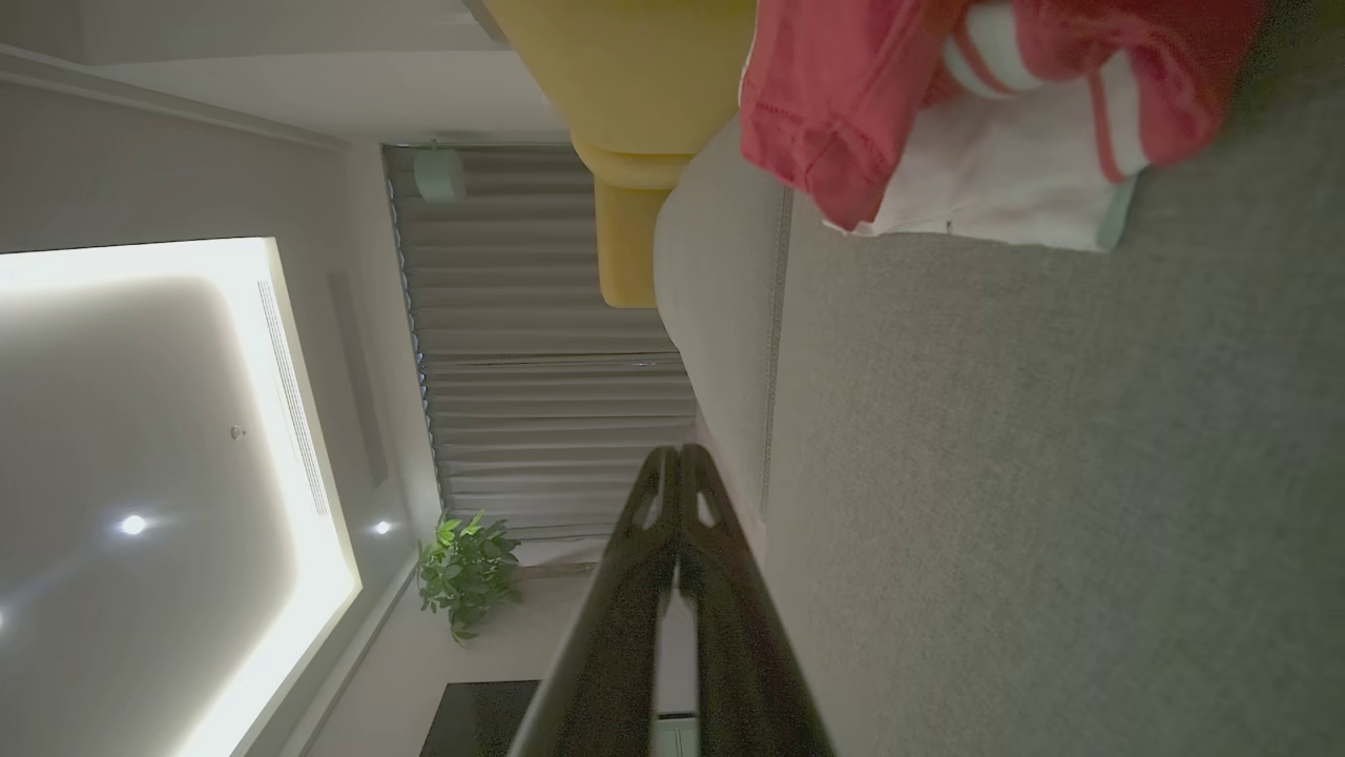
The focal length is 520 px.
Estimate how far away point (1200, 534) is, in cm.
10.3
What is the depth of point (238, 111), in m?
2.197
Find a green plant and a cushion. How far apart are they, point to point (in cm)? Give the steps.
Green plant: at (464, 571), depth ≈ 327.9 cm
Cushion: at (721, 238), depth ≈ 71.2 cm
Gap across the image ≈ 184.1 cm
Depth gap = 327.9 - 71.2 = 256.7 cm
Straight-line distance = sqrt(gap across the image^2 + depth gap^2) = sqrt(184.1^2 + 256.7^2) = 315.9 cm
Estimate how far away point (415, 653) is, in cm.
322.3
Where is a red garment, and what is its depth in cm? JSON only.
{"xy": [847, 69], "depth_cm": 12.7}
